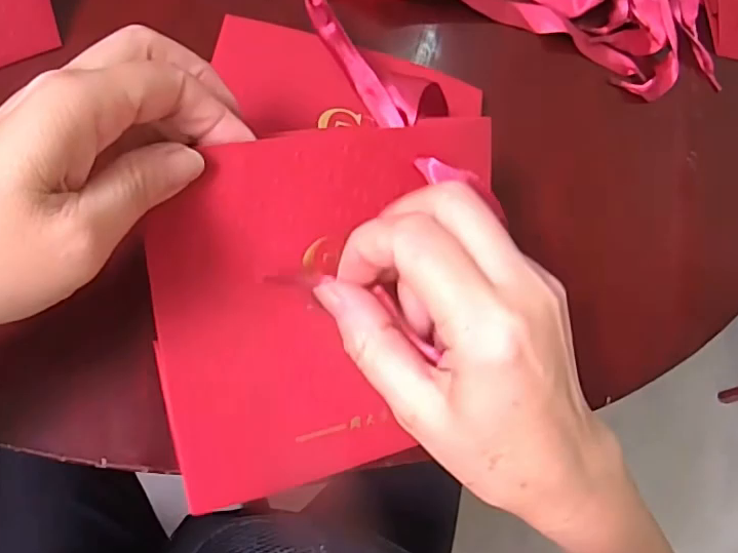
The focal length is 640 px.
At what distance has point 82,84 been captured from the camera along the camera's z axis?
14.9cm

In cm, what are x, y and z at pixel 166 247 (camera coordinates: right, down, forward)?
(-6.7, -1.0, 20.3)

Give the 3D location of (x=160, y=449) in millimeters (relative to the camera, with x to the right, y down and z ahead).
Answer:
(-84, 71, 242)

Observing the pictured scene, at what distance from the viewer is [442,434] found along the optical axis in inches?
8.05

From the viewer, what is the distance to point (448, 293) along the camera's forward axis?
0.190 meters

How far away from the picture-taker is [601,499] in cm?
21.6

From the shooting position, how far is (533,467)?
0.655 feet

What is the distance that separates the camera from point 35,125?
140mm

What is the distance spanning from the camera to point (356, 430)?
256 mm

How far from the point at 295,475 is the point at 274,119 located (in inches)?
6.24

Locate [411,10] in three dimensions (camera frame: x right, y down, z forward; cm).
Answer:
(2.7, -15.4, 34.5)

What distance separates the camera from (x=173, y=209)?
20.0cm

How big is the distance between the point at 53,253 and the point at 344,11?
0.792 feet

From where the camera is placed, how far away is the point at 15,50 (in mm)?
246
